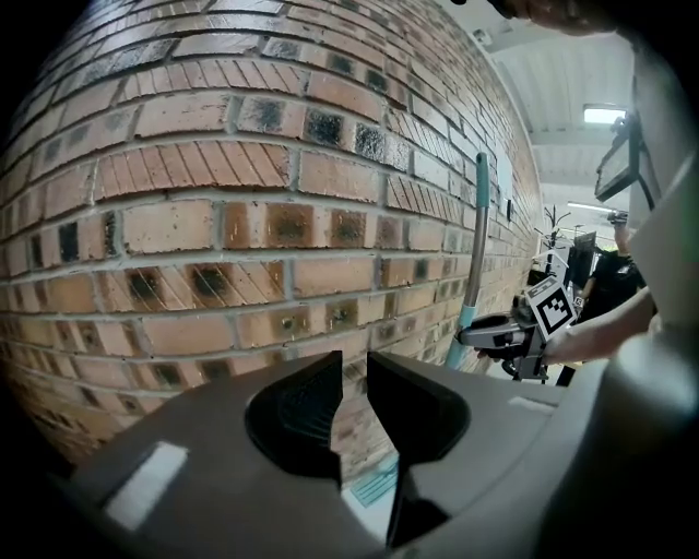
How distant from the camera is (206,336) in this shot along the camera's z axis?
14.7 centimetres

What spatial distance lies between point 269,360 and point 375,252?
0.211 metres

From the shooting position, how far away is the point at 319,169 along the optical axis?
0.169 meters

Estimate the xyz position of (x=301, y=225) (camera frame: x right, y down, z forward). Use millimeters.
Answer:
(-56, -57, 176)

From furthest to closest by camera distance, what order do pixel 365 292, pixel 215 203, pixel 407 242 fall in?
pixel 407 242
pixel 365 292
pixel 215 203

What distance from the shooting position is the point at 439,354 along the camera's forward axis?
0.450m

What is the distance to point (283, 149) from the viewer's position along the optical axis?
0.145 m

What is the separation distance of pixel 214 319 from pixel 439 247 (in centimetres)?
38.6

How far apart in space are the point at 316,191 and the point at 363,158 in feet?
0.270

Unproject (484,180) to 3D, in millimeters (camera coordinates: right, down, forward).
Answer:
(207, -150, 196)

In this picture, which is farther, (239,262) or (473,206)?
(473,206)

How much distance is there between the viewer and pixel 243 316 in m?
0.165

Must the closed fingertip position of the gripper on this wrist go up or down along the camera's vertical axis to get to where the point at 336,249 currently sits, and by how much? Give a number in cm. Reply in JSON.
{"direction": "up", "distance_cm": 8.7}

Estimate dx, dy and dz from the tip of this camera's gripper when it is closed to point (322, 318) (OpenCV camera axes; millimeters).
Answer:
(-48, 4, 107)

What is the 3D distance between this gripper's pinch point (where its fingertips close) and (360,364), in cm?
19.9

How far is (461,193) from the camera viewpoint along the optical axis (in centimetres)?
32.1

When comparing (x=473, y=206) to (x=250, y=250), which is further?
(x=473, y=206)

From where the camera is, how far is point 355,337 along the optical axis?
0.255 meters

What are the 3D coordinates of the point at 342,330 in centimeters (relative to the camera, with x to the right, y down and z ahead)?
(-1.5, 8.2, 23.8)

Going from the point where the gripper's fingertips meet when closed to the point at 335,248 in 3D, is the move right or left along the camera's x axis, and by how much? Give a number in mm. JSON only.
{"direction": "left", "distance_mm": 29}

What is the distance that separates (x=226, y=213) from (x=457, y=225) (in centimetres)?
42.1

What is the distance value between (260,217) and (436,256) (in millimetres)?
312

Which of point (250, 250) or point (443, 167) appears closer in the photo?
point (250, 250)

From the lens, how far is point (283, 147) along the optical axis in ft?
0.473

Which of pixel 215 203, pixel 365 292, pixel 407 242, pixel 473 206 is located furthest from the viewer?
pixel 473 206

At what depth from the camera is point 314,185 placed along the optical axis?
6.74 inches

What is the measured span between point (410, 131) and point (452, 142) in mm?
152
